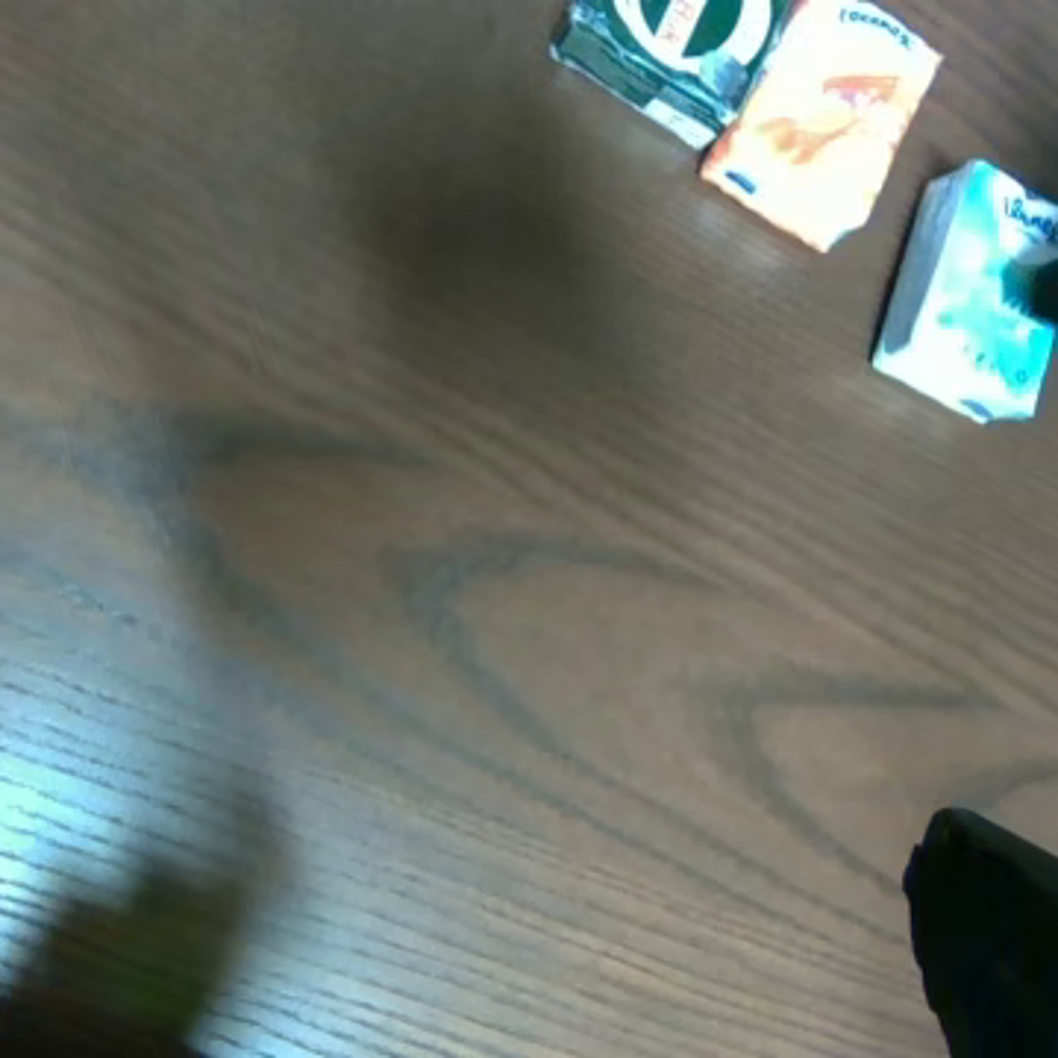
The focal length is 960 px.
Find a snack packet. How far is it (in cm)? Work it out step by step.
Pixel: (803, 151)
Endpoints: (761, 78), (893, 156)
Size in pixels = sqrt((893 - 761)^2 + (156 - 78)^2) = 153 px
Physical size: about 5.1 cm
Depth = focal length * physical size / size in pixels = 960 * 5.1 / 153 = 32.0 cm
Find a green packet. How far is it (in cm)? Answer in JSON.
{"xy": [674, 54], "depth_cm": 29.0}
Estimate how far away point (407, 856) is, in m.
0.28
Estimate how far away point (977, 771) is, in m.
0.33
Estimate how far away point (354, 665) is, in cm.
27.9
